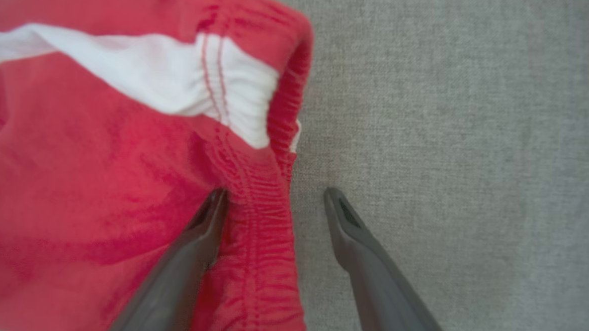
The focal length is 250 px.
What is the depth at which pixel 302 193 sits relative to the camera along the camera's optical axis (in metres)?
0.099

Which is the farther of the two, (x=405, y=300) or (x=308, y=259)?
(x=308, y=259)

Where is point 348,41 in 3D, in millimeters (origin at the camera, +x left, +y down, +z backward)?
(-21, -48, -96)

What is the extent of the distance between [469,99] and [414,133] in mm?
23

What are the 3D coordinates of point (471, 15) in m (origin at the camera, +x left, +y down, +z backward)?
(-0.066, -0.056, -0.093)

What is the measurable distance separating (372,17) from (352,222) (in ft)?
0.255

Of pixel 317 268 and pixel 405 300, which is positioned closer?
pixel 405 300

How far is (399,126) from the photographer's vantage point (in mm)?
96

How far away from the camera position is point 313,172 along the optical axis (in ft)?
0.324

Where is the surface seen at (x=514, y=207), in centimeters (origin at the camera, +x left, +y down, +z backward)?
(-8.4, 1.6, -9.4)

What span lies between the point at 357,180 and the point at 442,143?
3.4 cm

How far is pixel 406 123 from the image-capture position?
95mm

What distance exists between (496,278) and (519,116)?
0.063 metres

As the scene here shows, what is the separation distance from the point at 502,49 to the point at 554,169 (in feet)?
0.160

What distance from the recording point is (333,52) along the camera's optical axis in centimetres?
9.7

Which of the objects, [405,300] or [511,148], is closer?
[405,300]

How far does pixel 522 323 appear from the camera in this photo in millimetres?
99

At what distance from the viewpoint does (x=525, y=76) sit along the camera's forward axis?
9.2 centimetres

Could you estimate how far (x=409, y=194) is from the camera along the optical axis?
97 millimetres

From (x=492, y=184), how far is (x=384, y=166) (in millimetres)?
41

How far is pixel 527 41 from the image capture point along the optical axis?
92 millimetres
